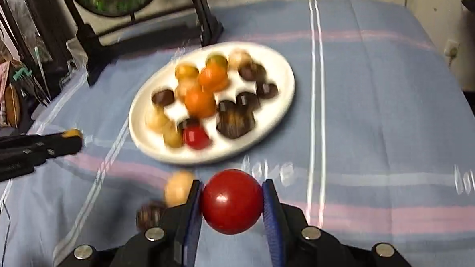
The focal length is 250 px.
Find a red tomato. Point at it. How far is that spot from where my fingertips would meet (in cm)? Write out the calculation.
Where the fingertips would meet: at (236, 192), depth ≈ 12.9 cm
Red tomato: at (231, 202), depth ≈ 10.4 cm
Forward = object depth - fingertip depth = 10.4 - 12.9 = -2.5 cm
Right of the fingertips ≈ -0.2 cm
Down from the fingertips ≈ -0.3 cm
Straight-line distance = sqrt(forward^2 + right^2 + down^2) = sqrt((-2.5)^2 + (-0.2)^2 + (-0.3)^2) = 2.5 cm
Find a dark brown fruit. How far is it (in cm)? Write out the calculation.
Location: (253, 71)
Edge pixels: (238, 71), (266, 71)
Apparent span = 266 - 238 = 28 px
Physical span ≈ 4.4 cm
Depth = focal length * physical span / apparent span = 250 * 4.4 / 28 = 39.3 cm
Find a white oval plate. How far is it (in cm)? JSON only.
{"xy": [211, 154], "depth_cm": 27.1}
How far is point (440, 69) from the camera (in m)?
0.29
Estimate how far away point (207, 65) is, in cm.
38.1
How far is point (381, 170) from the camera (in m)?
0.22
